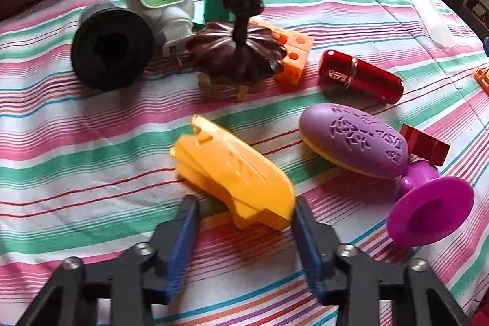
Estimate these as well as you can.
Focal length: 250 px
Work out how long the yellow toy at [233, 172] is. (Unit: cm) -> A ruler laid along the yellow toy at [233, 172] would read about 6.7 centimeters.
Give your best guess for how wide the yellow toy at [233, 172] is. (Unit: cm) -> The yellow toy at [233, 172] is roughly 2.9 centimeters across.
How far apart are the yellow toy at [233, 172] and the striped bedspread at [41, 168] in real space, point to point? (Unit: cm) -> Taking depth into account, the yellow toy at [233, 172] and the striped bedspread at [41, 168] are 12.4 centimeters apart.
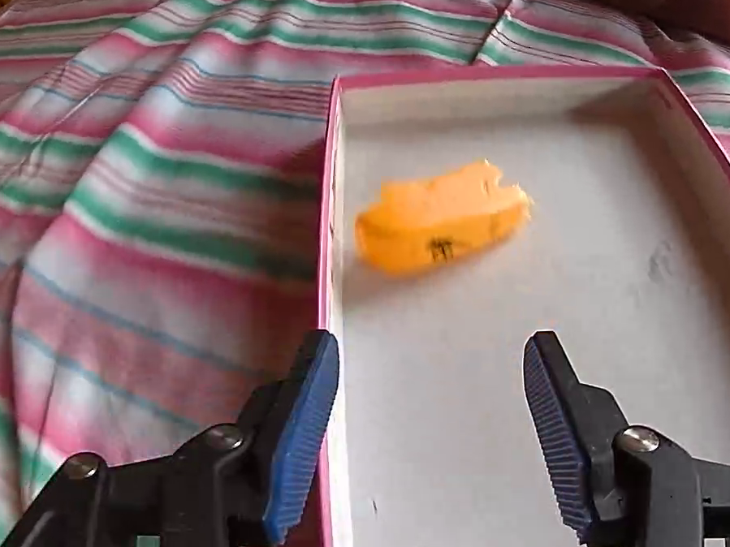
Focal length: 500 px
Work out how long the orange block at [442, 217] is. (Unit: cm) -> A ruler laid along the orange block at [442, 217] would read about 7.5 centimeters.
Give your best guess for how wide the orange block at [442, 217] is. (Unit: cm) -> The orange block at [442, 217] is roughly 3.6 centimeters across.
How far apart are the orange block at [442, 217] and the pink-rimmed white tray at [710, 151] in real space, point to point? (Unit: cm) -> Taking depth into account, the orange block at [442, 217] and the pink-rimmed white tray at [710, 151] are 14.4 centimeters apart.
